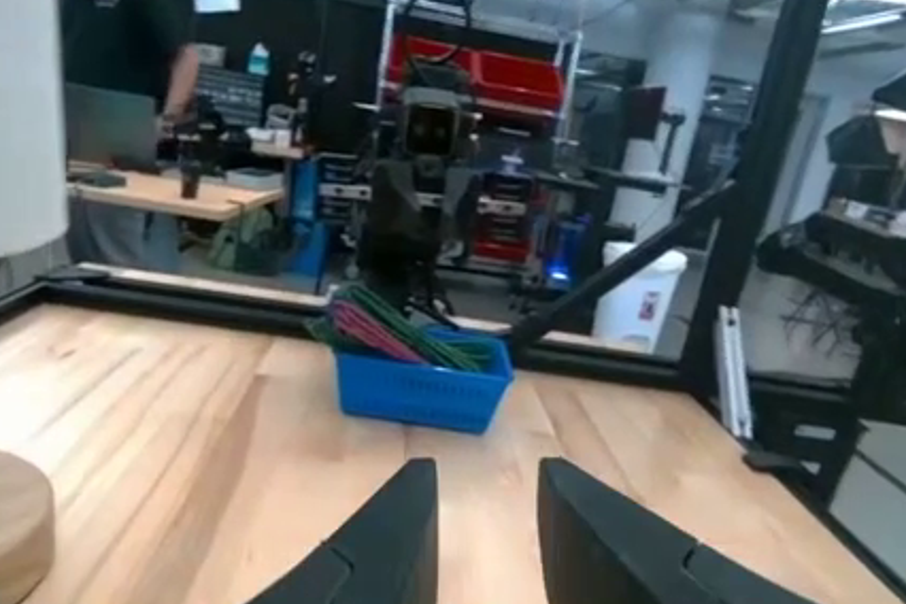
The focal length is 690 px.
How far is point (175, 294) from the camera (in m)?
0.783
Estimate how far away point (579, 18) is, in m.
4.105
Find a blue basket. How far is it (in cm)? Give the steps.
Position in the image: (426, 396)
Edge pixels: (337, 363), (505, 388)
Span in pixels = √((505 - 337)² + (388 - 363)²) = 170 px
Actual span ≈ 14.0 cm
Distance = focal length × actual span / span in pixels = 690 × 14.0 / 170 = 56.8 cm
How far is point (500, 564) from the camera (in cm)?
42.1
